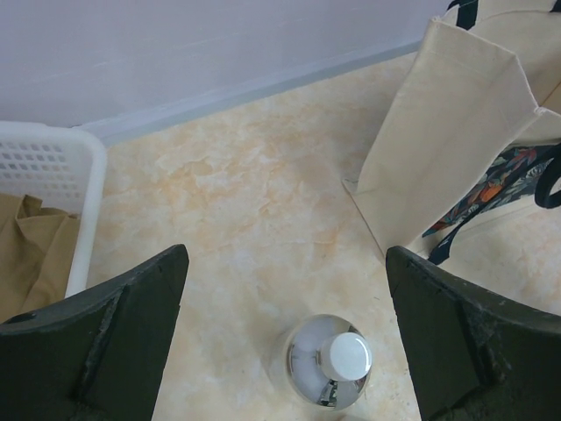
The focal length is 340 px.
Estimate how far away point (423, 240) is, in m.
0.461
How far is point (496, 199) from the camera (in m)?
0.463
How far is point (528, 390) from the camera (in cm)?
6.3
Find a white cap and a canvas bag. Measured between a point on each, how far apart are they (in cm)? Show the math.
White cap: at (345, 354), depth ≈ 22.5 cm
Canvas bag: at (479, 91), depth ≈ 30.0 cm
Difference across the image ≈ 24.0 cm
Depth difference = 30.0 - 22.5 = 7.5 cm
Straight-line distance = √(difference across the image² + depth difference²) = √(24.0² + 7.5²) = 25.1 cm
